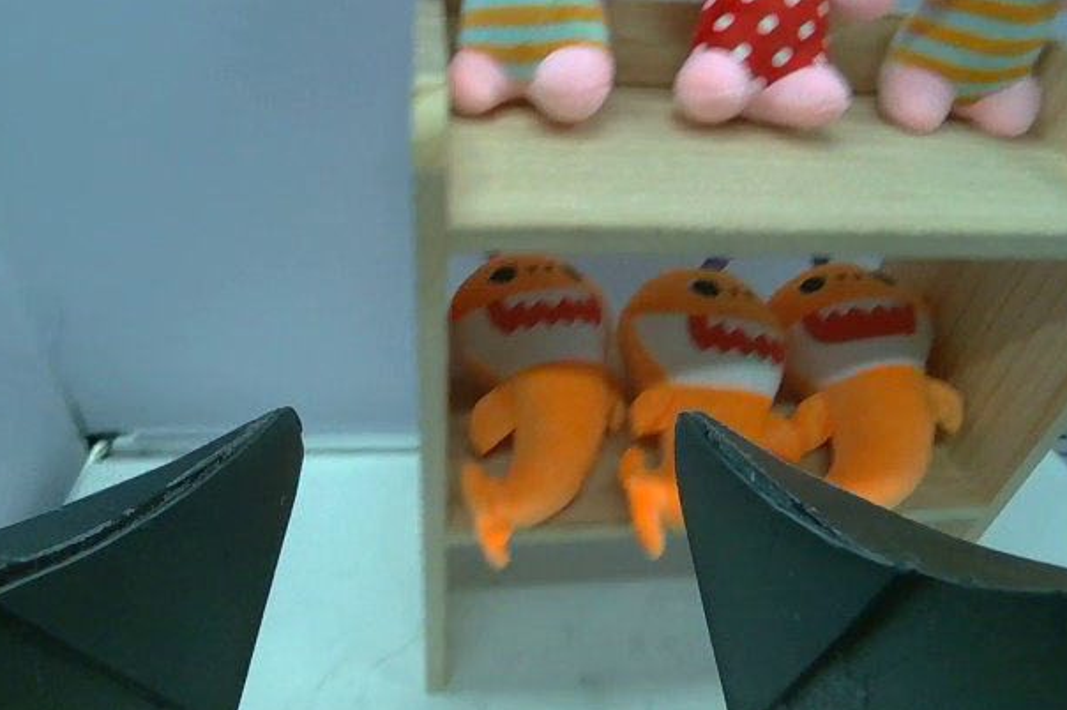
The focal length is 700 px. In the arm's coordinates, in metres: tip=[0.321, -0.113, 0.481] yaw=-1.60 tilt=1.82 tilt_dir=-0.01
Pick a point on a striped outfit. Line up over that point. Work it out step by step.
Striped outfit: pixel (983, 36)
Where the gripper would land: (479, 554)
Gap right in the image ≈ 0.267 m
Gap up in the image ≈ 0.317 m
Image right, in the arm's axes = (cos(yaw), sin(yaw)) = (cos(-1.60), sin(-1.60)) = (-0.029, -1.000)
Image up, in the arm's axes = (-sin(yaw), cos(yaw)) = (1.000, -0.029)
Move = gap right · image right + gap up · image up = 0.267 · (-0.029, -1.000) + 0.317 · (1.000, -0.029) = (0.309, -0.276) m
New position = tip + move = (0.321, -0.113) + (0.309, -0.276) = (0.630, -0.389) m
Length of the move = √(0.309² + (-0.276)²) = 0.414 m
Already lined up (within 0.02 m)? 0.414 ≥ 0.02, so no
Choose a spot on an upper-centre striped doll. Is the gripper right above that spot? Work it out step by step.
Upper-centre striped doll: pixel (536, 43)
Where the gripper would land: (479, 554)
Gap right in the image ≈ 0.011 m
Gap up in the image ≈ 0.284 m
Image right, in the arm's axes = (cos(yaw), sin(yaw)) = (cos(-1.60), sin(-1.60)) = (-0.029, -1.000)
Image up, in the arm's axes = (-sin(yaw), cos(yaw)) = (1.000, -0.029)
Move = gap right · image right + gap up · image up = 0.011 · (-0.029, -1.000) + 0.284 · (1.000, -0.029) = (0.284, -0.019) m
New position = tip + move = (0.321, -0.113) + (0.284, -0.019) = (0.605, -0.132) m
Length of the move = √(0.284² + (-0.019)²) = 0.285 m
Lined up (within 0.02 m)? 0.285 ≥ 0.02, so no
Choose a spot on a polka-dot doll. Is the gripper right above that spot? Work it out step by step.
Polka-dot doll: pixel (758, 62)
Where the gripper would land: (479, 554)
Gap right in the image ≈ 0.135 m
Gap up in the image ≈ 0.292 m
Image right, in the arm's axes = (cos(yaw), sin(yaw)) = (cos(-1.60), sin(-1.60)) = (-0.029, -1.000)
Image up, in the arm's axes = (-sin(yaw), cos(yaw)) = (1.000, -0.029)
Move = gap right · image right + gap up · image up = 0.135 · (-0.029, -1.000) + 0.292 · (1.000, -0.029) = (0.288, -0.143) m
New position = tip + move = (0.321, -0.113) + (0.288, -0.143) = (0.609, -0.256) m
Length of the move = √(0.288² + (-0.143)²) = 0.322 m
Lined up (within 0.02 m)? 0.322 ≥ 0.02, so no
